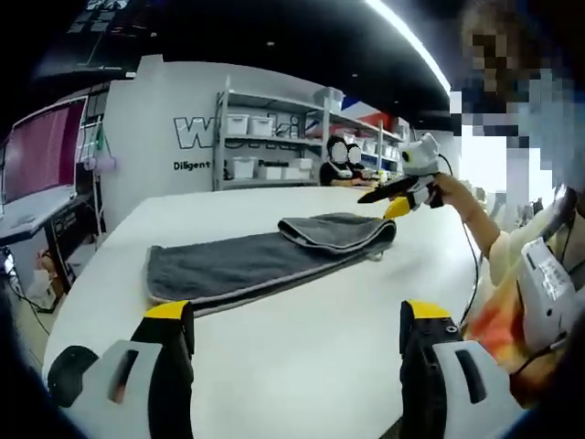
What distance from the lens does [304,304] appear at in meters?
0.222

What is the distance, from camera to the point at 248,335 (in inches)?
6.56

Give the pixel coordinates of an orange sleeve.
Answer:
(497, 320)

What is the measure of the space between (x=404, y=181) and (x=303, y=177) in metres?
2.469

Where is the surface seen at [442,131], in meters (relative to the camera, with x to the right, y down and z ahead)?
(4.617, -2.763, 4.292)

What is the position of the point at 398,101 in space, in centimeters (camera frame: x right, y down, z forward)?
(243.3, -278.5, 350.7)

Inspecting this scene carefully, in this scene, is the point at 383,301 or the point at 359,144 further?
the point at 359,144

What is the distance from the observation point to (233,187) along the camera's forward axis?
2.691 m

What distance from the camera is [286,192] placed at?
3.630 ft

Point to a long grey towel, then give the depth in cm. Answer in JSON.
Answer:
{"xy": [248, 261], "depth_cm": 27.4}

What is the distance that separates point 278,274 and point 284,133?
3123 mm

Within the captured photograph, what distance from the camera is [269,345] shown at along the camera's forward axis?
157mm

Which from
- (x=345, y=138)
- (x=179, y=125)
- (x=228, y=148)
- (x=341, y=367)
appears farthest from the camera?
(x=345, y=138)

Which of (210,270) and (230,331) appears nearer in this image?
(230,331)

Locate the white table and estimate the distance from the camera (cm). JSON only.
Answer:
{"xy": [292, 367], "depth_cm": 13.3}

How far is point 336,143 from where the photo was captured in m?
1.836

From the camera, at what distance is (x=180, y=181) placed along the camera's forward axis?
2326mm

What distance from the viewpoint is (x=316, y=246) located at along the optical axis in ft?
1.018

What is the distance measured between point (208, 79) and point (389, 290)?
3.163 m

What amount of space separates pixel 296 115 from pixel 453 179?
326.4 centimetres
